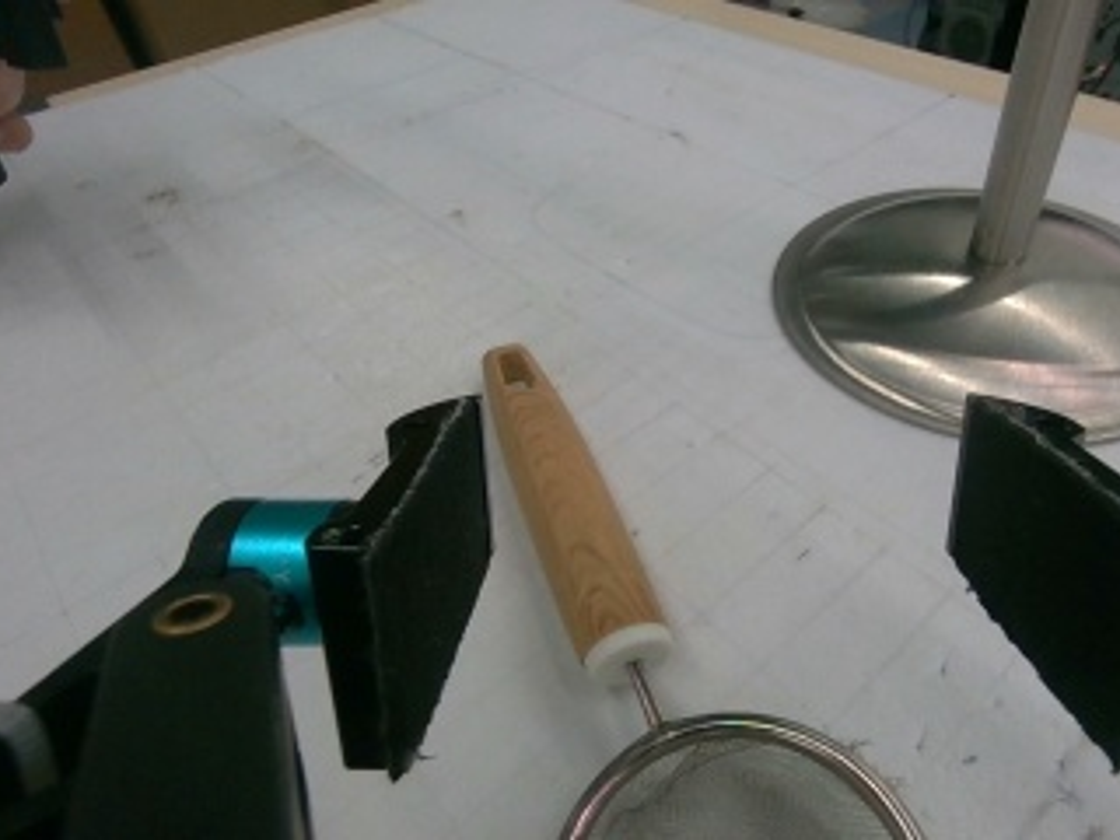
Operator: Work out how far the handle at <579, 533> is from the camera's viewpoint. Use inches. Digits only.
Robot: 7.1
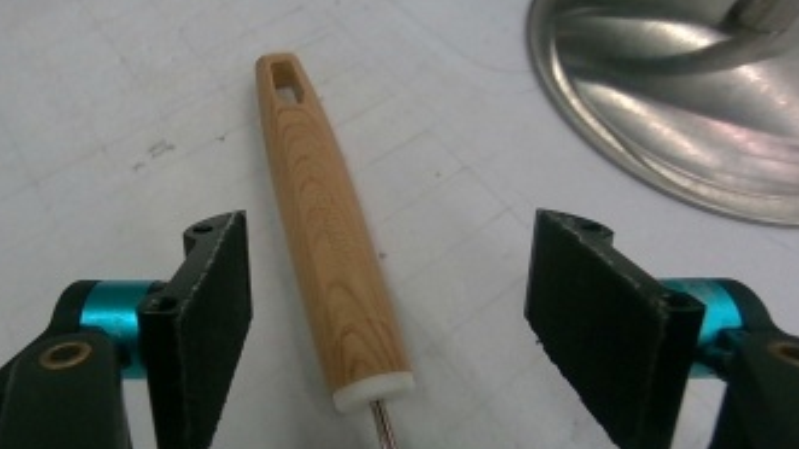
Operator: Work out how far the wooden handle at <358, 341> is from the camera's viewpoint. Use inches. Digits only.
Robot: 4.9
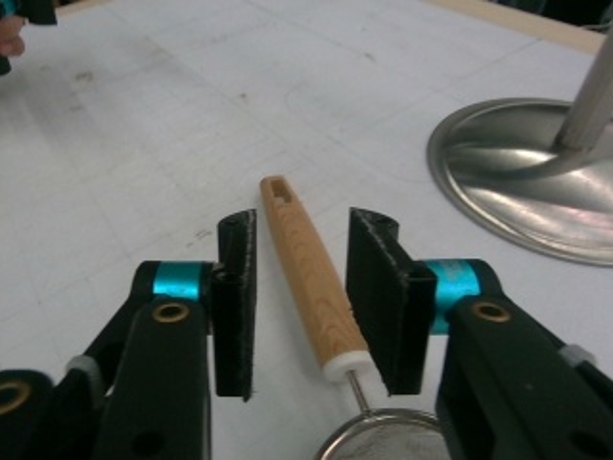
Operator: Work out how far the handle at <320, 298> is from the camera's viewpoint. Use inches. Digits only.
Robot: 6.7
